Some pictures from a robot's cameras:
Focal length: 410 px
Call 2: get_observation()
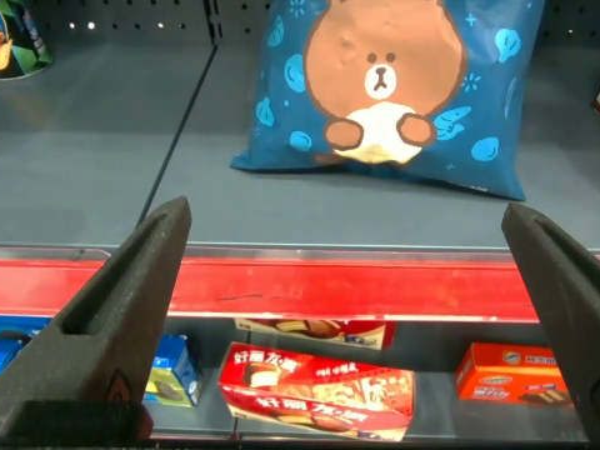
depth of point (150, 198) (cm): 30.6
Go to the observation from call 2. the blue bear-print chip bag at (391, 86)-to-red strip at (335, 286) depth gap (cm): 3.9
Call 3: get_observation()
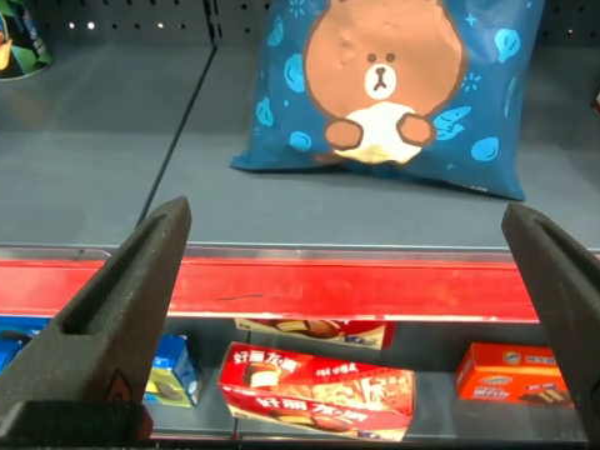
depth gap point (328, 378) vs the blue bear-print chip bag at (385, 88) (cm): 29.7
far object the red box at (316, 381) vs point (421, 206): red box at (316, 381)
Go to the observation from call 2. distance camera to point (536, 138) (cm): 35.0
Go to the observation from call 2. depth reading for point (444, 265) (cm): 26.1
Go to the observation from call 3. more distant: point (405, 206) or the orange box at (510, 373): orange box at (510, 373)
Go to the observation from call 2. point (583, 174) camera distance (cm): 31.6
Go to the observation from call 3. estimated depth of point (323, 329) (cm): 65.4
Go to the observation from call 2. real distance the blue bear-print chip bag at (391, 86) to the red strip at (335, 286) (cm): 13.0
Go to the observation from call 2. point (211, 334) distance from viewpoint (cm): 67.9
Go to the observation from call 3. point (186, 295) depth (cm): 28.1
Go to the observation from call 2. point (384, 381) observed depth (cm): 52.1
